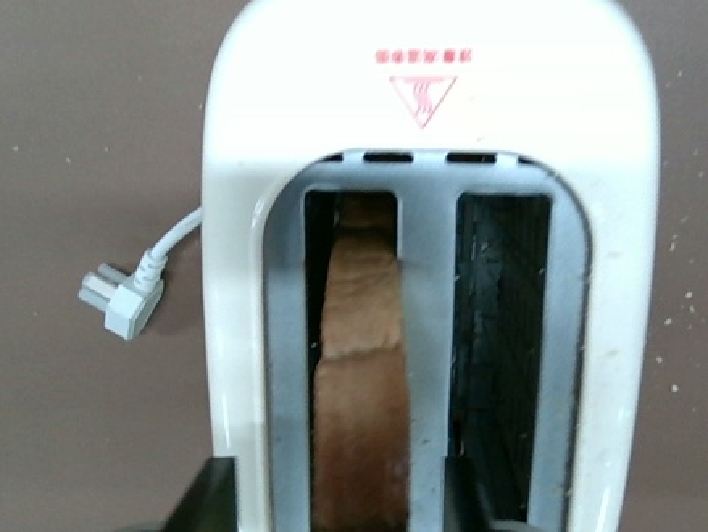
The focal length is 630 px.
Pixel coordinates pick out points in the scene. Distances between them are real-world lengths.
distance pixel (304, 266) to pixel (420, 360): 43 mm
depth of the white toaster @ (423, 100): 157 mm
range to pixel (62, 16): 316 mm
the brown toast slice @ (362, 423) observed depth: 125 mm
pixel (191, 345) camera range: 355 mm
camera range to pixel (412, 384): 181 mm
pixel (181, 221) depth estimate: 333 mm
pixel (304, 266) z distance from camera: 175 mm
